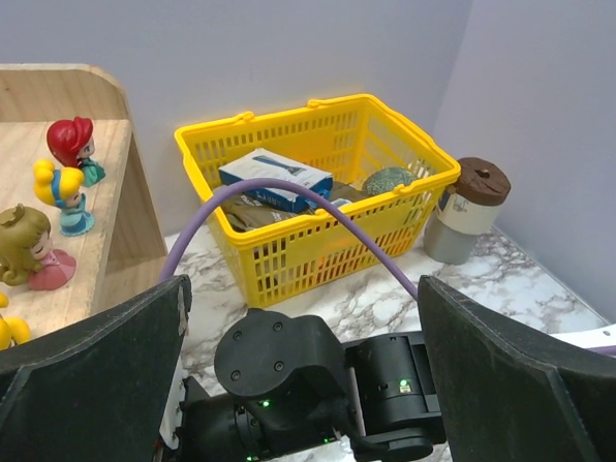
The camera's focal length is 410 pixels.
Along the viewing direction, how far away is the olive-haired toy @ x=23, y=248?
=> 9.6 inches
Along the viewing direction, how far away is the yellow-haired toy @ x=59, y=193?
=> 11.0 inches
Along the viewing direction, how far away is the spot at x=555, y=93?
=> 31.5 inches
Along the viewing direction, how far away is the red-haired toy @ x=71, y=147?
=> 12.6 inches
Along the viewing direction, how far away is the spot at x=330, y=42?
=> 31.7 inches
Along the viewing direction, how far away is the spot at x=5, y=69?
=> 14.6 inches
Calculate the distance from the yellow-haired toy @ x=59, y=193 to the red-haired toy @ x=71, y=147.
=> 2.3 inches
